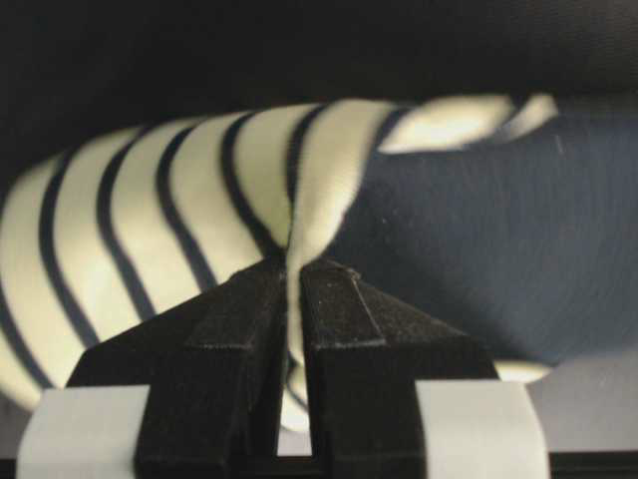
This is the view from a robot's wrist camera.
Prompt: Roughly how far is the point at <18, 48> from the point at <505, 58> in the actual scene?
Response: Approximately 146 millimetres

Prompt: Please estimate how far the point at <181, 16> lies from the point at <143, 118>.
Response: Approximately 34 millimetres

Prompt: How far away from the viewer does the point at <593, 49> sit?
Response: Approximately 176 millimetres

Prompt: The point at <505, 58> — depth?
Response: Approximately 179 millimetres

